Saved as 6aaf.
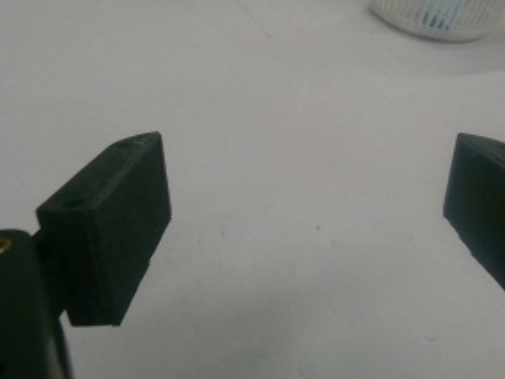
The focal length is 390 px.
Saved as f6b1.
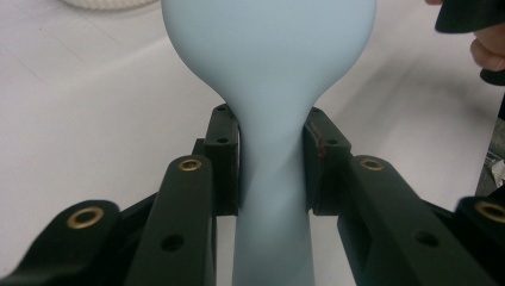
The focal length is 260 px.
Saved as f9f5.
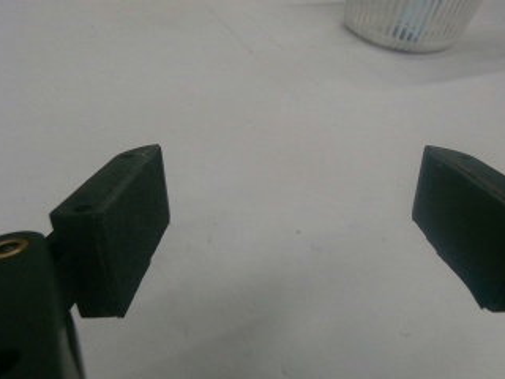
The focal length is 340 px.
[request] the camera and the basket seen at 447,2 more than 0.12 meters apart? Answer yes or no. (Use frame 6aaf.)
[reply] Yes
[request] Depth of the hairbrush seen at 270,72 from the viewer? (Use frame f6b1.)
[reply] The hairbrush seen at 270,72 sits about 0.077 meters away.
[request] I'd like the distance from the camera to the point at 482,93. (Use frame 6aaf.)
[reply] Close to 0.272 meters.
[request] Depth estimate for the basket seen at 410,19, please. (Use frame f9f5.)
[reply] It's 0.292 meters away.
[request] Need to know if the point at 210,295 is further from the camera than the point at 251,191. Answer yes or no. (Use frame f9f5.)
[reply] No
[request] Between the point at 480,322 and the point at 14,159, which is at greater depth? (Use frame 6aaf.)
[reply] It would be the point at 14,159.
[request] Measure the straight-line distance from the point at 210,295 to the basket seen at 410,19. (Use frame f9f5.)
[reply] Somewhere around 0.292 meters.
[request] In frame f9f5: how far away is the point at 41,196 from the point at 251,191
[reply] Just about 0.097 meters.
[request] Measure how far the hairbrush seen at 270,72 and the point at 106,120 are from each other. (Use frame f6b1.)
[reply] Best guess: 0.135 meters.
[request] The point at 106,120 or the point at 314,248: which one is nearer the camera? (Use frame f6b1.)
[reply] That would be the point at 314,248.
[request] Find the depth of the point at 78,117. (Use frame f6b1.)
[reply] Somewhere near 0.166 meters.
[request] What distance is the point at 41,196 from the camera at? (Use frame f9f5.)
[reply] Approximately 0.163 meters.
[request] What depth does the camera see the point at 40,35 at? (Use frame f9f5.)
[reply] It's 0.262 meters away.
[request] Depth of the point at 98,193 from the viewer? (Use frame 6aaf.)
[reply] The point at 98,193 sits about 0.077 meters away.
